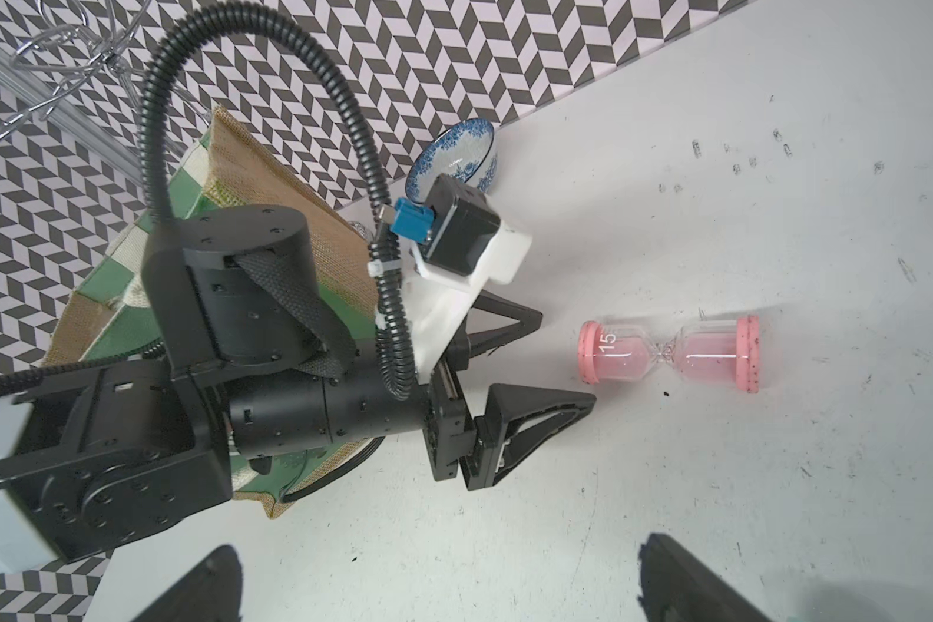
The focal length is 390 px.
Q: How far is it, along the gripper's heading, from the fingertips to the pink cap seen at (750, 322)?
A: Around 14.8 centimetres to go.
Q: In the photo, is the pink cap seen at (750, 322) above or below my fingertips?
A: The pink cap seen at (750, 322) appears above the fingertips in the photo.
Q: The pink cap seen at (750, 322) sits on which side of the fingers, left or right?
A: Confirmed: right.
